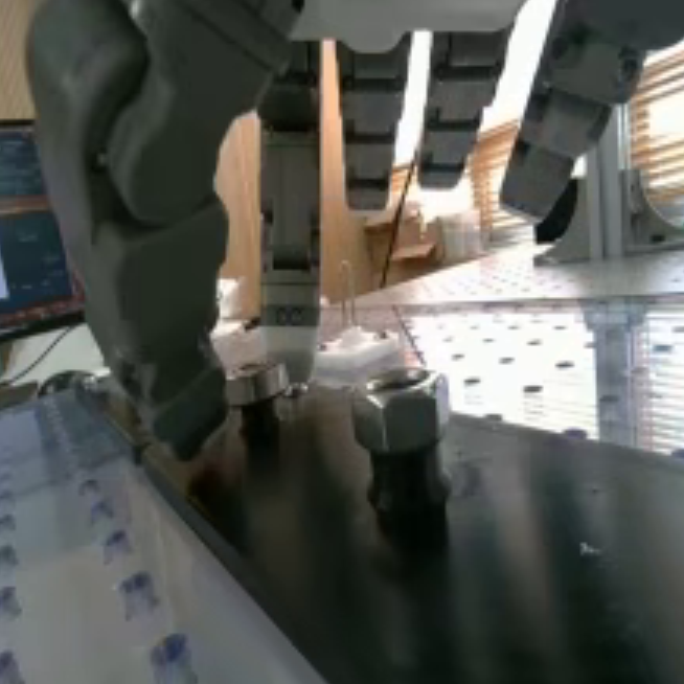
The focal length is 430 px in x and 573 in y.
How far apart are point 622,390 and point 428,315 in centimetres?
19.1

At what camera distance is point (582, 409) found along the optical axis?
0.124m

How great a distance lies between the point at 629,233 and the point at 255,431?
404mm

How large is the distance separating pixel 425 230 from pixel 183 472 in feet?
10.640

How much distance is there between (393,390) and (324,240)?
324.9 cm

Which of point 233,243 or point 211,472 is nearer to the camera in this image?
point 211,472

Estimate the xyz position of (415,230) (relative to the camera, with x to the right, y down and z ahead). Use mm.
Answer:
(557, -635, 3251)

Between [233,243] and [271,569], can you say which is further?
[233,243]

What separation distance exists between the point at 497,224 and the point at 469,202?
251 millimetres

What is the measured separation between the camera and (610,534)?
0.225ft

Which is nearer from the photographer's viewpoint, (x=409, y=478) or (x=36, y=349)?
(x=409, y=478)

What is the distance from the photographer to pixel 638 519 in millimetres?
71

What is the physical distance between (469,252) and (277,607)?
2.936 metres

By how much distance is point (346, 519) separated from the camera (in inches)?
3.50

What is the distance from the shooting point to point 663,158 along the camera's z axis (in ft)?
6.258

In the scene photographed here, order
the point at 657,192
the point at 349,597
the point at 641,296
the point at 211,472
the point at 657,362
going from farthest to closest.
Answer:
the point at 657,192 > the point at 641,296 > the point at 657,362 > the point at 211,472 > the point at 349,597

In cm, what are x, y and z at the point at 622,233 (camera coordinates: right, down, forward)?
(26.3, -7.6, 39.7)

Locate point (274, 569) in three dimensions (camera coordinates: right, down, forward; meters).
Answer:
(-0.012, 0.032, 0.079)

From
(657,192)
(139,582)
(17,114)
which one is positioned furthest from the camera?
(17,114)

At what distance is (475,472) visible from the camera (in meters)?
0.094

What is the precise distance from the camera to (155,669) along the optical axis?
0.073m

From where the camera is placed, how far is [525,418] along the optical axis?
0.127 metres

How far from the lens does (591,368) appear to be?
15.3cm
